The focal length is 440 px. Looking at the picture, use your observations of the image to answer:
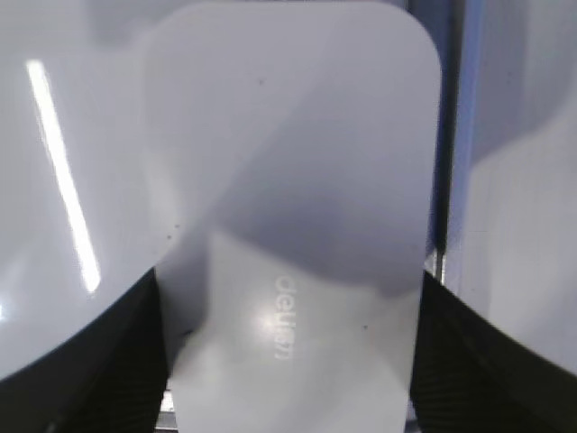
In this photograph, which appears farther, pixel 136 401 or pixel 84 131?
pixel 84 131

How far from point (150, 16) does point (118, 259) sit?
0.262ft

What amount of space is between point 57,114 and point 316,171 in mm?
91

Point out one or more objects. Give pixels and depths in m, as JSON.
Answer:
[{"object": "eraser", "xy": [289, 180], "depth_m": 0.091}]

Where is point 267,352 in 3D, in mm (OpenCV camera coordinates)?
(-6, 36, 105)

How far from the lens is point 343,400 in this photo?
10.9 cm

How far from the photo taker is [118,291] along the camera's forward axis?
0.158 m

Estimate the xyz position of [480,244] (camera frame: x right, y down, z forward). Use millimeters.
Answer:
(60, 14, 141)

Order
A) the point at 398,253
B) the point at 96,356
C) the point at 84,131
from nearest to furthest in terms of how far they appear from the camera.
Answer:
the point at 96,356, the point at 398,253, the point at 84,131

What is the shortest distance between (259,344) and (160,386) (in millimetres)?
25

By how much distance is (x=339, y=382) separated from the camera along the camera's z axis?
4.23 inches

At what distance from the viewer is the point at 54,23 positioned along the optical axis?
0.411ft

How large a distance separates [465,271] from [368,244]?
0.064 m

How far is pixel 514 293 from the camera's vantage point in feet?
0.482

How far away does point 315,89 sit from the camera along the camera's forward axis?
0.086 meters

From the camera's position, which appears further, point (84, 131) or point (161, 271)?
point (84, 131)

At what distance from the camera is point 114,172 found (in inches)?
5.56

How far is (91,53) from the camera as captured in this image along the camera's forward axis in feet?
0.419
